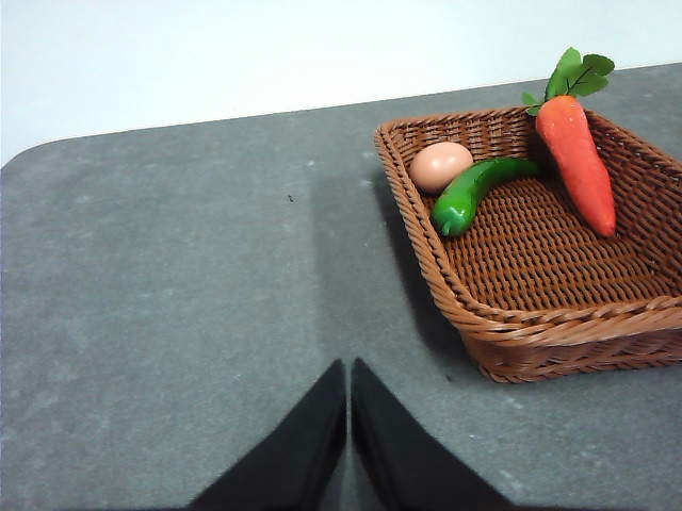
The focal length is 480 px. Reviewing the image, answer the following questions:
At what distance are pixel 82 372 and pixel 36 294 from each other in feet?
0.362

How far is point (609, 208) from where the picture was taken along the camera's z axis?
0.358 metres

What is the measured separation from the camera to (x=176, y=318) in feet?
1.096

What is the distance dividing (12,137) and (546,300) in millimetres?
693

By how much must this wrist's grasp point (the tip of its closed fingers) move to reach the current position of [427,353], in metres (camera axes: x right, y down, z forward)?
(0.046, 0.029, 0.167)

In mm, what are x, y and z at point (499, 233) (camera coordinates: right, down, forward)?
(116, -17, 375)

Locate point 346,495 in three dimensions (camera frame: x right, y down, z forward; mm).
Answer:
(-1, 110, 223)

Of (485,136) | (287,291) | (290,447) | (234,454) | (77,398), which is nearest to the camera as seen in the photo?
(290,447)

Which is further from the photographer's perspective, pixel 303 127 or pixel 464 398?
pixel 303 127

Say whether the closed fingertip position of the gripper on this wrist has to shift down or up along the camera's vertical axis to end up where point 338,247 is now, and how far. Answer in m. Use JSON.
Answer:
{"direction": "up", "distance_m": 0.037}

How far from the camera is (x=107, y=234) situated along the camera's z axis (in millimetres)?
437

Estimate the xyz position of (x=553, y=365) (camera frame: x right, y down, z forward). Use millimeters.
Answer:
(104, 56, 247)

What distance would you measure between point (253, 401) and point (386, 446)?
206mm

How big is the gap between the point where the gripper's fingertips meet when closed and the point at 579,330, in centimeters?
12.8

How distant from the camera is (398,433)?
0.084 m

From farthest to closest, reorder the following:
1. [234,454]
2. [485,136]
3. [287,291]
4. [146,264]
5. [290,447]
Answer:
[485,136] > [146,264] > [287,291] > [234,454] > [290,447]

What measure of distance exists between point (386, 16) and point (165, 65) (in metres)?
0.291

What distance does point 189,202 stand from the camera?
47.9 cm

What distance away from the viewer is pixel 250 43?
0.624 m

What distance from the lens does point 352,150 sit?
0.561 metres

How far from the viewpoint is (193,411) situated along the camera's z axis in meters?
0.269

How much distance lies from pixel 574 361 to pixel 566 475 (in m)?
0.055

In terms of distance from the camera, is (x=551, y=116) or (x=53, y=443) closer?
(x=53, y=443)

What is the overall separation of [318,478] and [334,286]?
27.2 centimetres

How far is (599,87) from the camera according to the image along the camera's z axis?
416 millimetres

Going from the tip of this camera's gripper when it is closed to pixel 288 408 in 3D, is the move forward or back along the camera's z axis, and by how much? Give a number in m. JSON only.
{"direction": "forward", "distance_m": 0.142}

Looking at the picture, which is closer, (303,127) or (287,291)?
(287,291)
